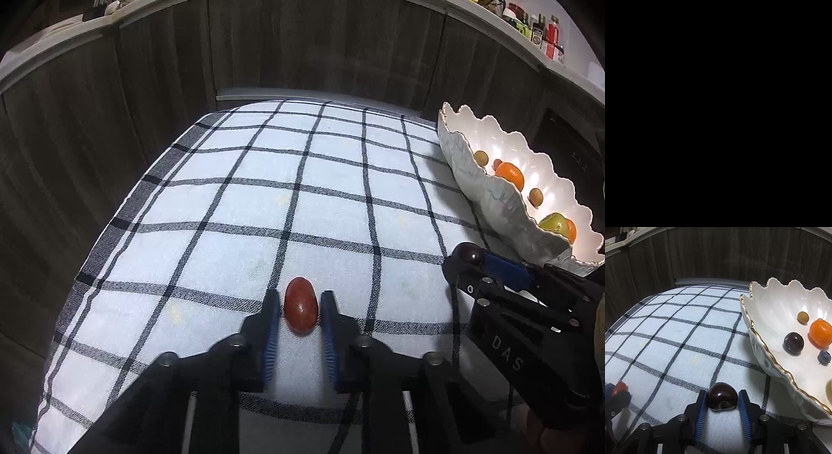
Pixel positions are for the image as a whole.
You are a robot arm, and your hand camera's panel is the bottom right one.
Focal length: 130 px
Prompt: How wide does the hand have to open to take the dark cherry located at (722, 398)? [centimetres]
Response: Looks like 2.9cm.

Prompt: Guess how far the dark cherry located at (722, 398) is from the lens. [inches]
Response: The dark cherry located at (722, 398) sits about 4.2in away.

